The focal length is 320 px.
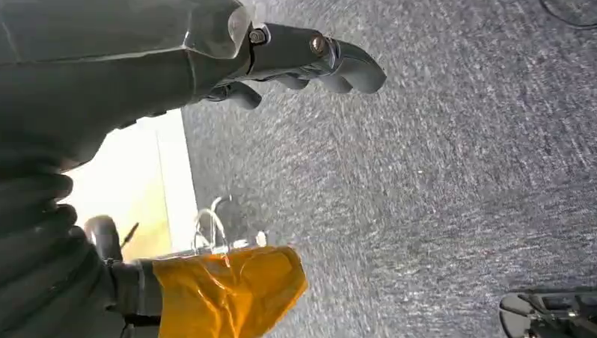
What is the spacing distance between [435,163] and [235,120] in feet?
2.500

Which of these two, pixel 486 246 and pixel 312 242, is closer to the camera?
pixel 486 246

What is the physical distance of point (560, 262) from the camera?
18.83 inches

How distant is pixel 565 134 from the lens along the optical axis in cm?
46.7

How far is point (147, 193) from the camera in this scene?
1310 millimetres

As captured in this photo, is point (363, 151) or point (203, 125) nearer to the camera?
point (363, 151)

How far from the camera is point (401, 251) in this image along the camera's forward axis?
68.2 centimetres

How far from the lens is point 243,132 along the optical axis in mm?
1135

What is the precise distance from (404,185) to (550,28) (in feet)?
1.156

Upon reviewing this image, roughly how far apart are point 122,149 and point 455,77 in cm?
122.2

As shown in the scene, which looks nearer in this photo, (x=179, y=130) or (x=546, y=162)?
(x=546, y=162)

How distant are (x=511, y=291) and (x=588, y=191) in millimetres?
198

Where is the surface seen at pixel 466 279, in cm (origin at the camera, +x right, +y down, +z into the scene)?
(30.8, 20.2, 58.3)

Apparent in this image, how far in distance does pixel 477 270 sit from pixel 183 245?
3.692 ft

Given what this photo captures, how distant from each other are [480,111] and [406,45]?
0.206 m

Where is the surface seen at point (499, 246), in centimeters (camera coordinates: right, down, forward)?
(34.2, 13.2, 54.0)

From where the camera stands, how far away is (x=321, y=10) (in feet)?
2.721

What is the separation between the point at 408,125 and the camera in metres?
0.657

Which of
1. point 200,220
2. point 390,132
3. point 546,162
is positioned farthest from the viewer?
point 200,220

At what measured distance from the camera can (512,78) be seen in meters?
0.515

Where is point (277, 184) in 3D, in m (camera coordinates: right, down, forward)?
(-0.066, 0.048, 1.002)

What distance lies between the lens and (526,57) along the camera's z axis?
500 millimetres

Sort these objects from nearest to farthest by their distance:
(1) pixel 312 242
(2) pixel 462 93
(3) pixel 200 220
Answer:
(2) pixel 462 93 < (1) pixel 312 242 < (3) pixel 200 220
